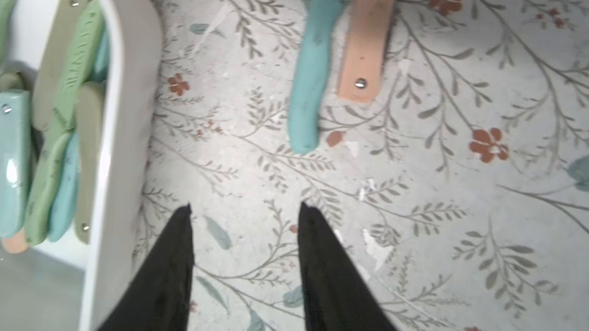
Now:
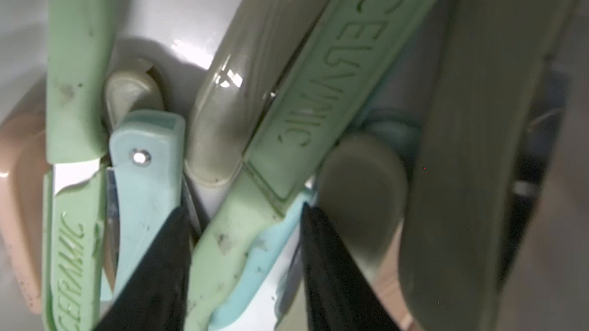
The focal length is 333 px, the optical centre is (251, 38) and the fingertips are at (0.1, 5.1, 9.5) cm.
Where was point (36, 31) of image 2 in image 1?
out of view
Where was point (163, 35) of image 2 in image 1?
[24, 58]
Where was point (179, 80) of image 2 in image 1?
[29, 76]
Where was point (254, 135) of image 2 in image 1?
[55, 92]
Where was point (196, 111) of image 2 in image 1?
[35, 88]
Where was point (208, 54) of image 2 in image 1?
[39, 62]
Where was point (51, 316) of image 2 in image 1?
out of view
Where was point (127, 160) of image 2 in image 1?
[0, 111]
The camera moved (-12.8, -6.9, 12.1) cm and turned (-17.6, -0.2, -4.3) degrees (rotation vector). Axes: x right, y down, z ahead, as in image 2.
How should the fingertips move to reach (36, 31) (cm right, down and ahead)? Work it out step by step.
Match in image 1: out of view, so can't triangulate
Estimated depth ≈ 10.7 cm
Right of the camera = (x − centre x) × depth ÷ focal length = (36 − 251) × 10.7 ÷ 333 = -6.9 cm
Down from the camera = (y − centre y) × depth ÷ focal length = (31 − 38) × 10.7 ÷ 333 = -0.2 cm
From the fingertips = (right, down, depth) − fingertips = (-6.9, -0.2, 10.7) − (0.1, 5.1, 9.5) = (-7.0, -5.3, 1.2) cm
Between the fingers? no
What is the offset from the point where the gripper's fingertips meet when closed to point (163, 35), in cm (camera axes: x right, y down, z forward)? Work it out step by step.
Match in image 1: (24, 58)
Lens distortion: small
With the camera's turn undone = (24, 58) rotated by (17.6, 0.2, 4.3) degrees = (20, -64)
Disparity in x = 20 − 163 = -143 px
Pixels from centre = 20 − 251 = -231 px
Depth = (focal length × move right − pixels from centre × move ahead) ÷ disparity = (333 × (-12.8) − (-231) × 12.1) ÷ (-143) = (-4262.4 − (-2795.1)) ÷ (-143) = -1467.3 ÷ (-143) = 10.3 cm
Right of the camera = (x − centre x) × depth ÷ focal length = (163 − 251) × 10.3 ÷ 333 = -2.7 cm
Down from the camera = (y − centre y) × depth ÷ focal length = (35 − 38) × 10.3 ÷ 333 = -0.1 cm
From the fingertips = (right, down, depth) − fingertips = (-2.7, -0.1, 10.3) − (0.1, 5.1, 9.5) = (-2.8, -5.2, 0.8) cm
Between the fingers? no
